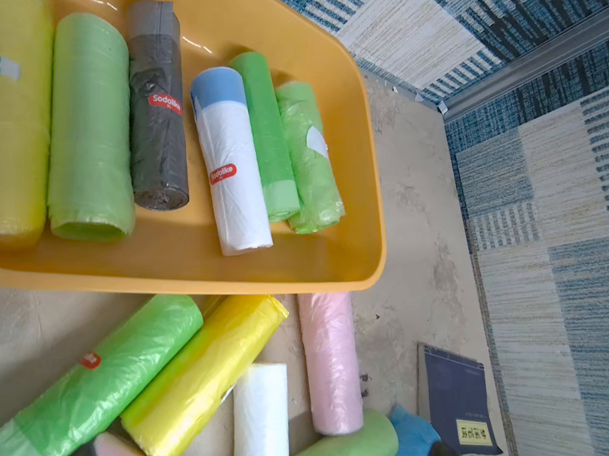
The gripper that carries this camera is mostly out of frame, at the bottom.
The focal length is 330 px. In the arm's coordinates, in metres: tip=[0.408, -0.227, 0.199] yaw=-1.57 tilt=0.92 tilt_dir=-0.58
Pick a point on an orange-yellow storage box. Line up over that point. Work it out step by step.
Orange-yellow storage box: at (166, 282)
Spot straight below the gripper: (129, 404)
Error right in the picture ≈ 0.003 m
Error up in the picture ≈ 0.066 m
Picture right, in the arm's axes = (cos(yaw), sin(yaw)) = (cos(-1.57), sin(-1.57)) = (0.001, -1.000)
Picture up, in the arm's axes = (-sin(yaw), cos(yaw)) = (1.000, 0.001)
Move = error right × picture right + error up × picture up = 0.003 × (0.001, -1.000) + 0.066 × (1.000, 0.001) = (0.066, -0.003) m
New position = tip + move = (0.408, -0.227) + (0.066, -0.003) = (0.474, -0.230) m
Distance to move = √(0.066² + (-0.003)²) = 0.066 m
Lined up before the move (within 0.02 m)? 0.066 ≥ 0.02, so no
